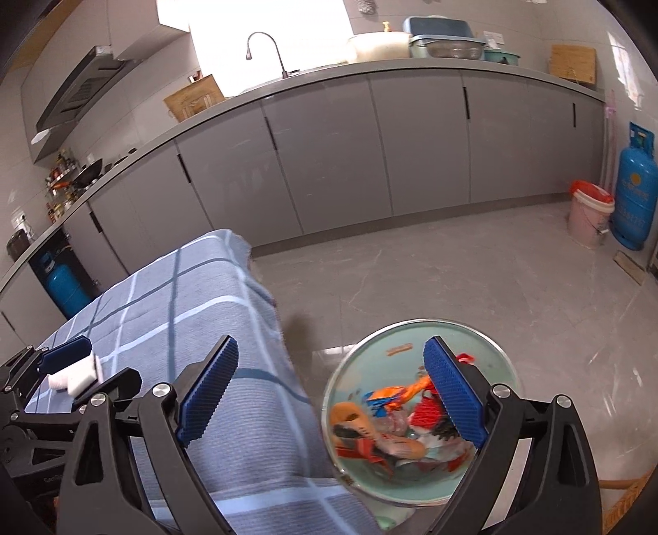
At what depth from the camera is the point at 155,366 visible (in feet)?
0.66

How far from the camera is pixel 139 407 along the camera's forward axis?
0.06 m

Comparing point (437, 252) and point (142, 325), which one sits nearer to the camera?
point (142, 325)

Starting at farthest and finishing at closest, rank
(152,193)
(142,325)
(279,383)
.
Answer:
(152,193), (142,325), (279,383)

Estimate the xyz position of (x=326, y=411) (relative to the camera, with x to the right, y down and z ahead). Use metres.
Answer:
(-0.003, 0.145, 0.233)

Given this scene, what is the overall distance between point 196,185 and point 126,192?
1.527 feet

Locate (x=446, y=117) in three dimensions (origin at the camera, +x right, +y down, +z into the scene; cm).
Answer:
(48.1, -63.0, 83.1)

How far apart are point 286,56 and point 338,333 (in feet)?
4.89

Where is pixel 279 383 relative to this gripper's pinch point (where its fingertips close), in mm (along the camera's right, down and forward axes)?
(-44, 61, 72)

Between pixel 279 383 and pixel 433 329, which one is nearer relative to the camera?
pixel 279 383

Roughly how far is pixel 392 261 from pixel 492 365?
2.588 feet

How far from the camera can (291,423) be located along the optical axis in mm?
167

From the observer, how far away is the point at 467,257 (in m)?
0.92

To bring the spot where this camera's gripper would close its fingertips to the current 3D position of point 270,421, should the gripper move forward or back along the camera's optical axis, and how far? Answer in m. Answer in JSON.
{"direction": "forward", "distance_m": 0.024}

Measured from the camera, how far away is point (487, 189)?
102.5 cm

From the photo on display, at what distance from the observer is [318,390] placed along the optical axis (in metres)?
0.67

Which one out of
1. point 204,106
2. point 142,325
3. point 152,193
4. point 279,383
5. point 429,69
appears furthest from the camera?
point 204,106

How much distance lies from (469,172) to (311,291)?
890 millimetres

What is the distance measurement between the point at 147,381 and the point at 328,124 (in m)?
0.98

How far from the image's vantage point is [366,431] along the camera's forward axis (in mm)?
211

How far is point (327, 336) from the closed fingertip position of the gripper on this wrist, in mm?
707

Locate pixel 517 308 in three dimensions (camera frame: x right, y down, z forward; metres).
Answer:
(0.630, 0.127, 0.671)

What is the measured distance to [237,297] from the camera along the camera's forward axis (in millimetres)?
273

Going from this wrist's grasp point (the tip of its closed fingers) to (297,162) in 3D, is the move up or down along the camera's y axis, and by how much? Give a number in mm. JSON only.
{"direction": "up", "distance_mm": 478}

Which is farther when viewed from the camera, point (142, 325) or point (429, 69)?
point (429, 69)

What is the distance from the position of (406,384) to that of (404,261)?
691 millimetres

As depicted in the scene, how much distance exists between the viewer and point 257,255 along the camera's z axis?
49.89 inches
